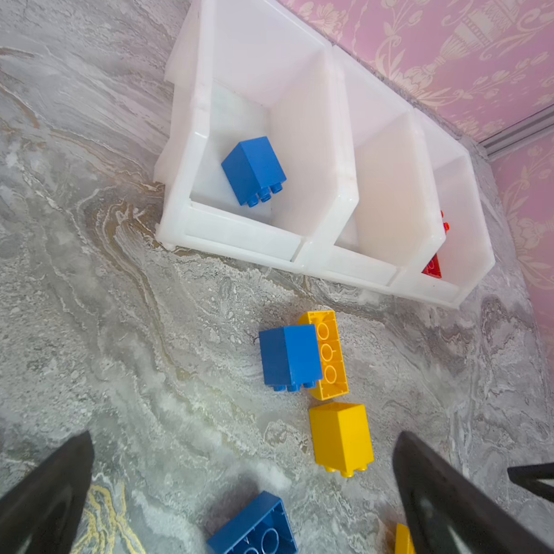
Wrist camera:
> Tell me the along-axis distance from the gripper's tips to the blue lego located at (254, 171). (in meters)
0.186
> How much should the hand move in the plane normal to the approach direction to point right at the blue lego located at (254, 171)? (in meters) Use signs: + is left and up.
(-0.009, 0.044)
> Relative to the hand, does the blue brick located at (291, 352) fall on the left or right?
right
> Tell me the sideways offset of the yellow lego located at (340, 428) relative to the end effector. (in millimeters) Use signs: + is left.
-72
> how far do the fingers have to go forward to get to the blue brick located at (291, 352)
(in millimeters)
111
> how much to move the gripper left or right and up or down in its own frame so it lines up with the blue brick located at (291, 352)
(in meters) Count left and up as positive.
(-0.034, -0.060)
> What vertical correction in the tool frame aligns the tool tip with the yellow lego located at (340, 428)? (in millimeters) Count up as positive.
-111
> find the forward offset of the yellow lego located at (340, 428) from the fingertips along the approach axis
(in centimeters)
9.3
